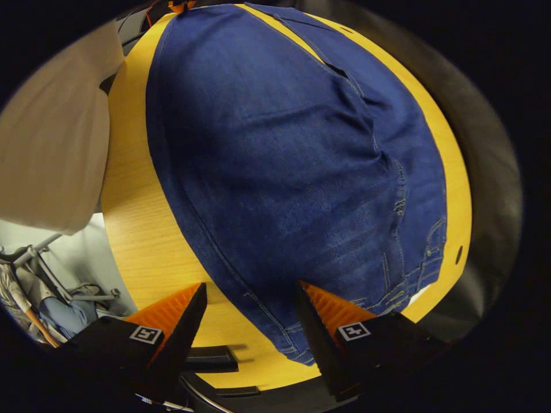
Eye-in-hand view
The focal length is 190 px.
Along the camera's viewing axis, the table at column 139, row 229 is 10.8 cm out.
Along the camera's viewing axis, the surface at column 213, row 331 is 12.1 cm out.
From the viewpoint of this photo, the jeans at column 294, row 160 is 12.9 cm away.
